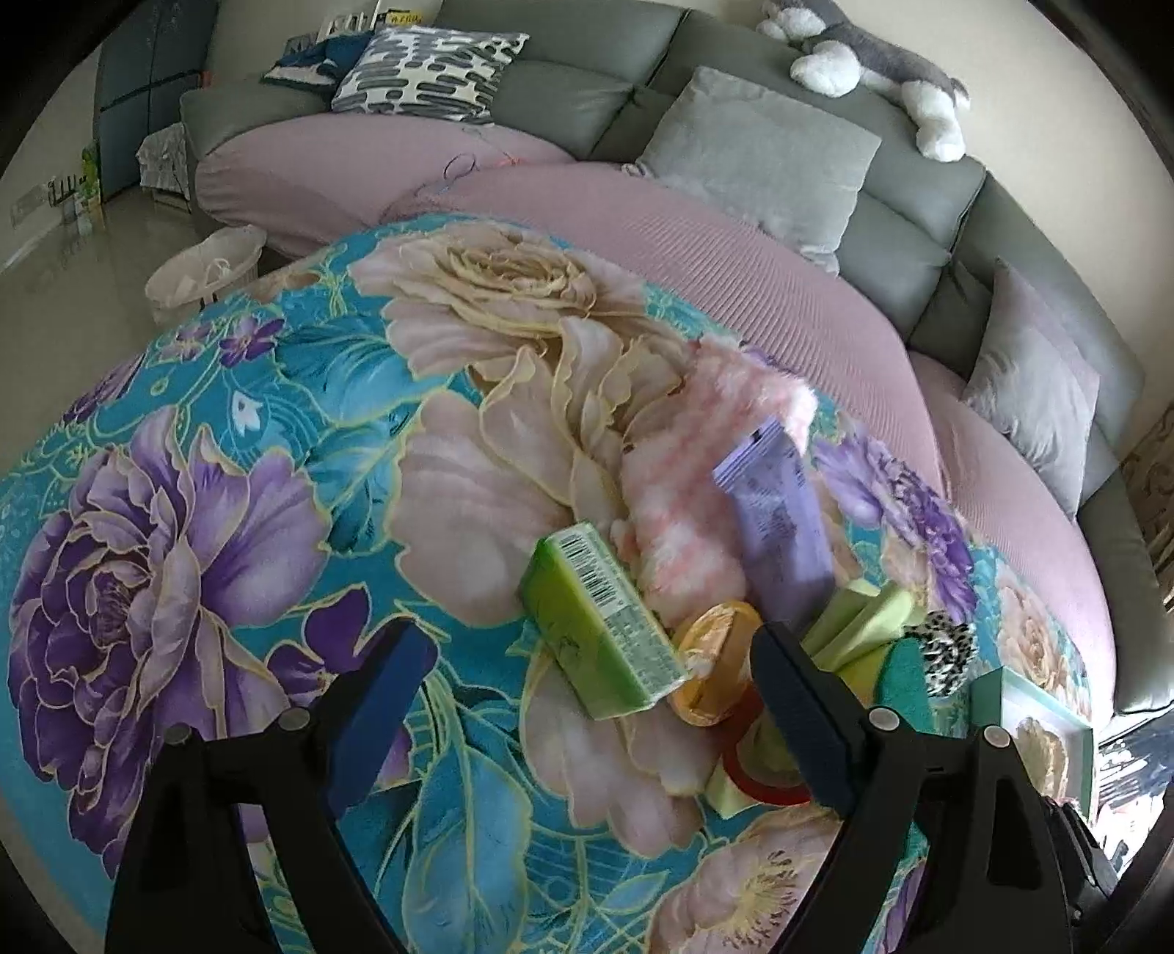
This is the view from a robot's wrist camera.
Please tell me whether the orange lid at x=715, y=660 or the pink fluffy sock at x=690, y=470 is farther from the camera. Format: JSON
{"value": "pink fluffy sock"}
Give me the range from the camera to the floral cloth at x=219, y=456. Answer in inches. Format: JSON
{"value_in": 6.3}
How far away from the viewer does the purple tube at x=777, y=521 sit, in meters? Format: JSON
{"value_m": 0.176}
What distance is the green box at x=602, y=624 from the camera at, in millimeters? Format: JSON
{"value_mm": 136}
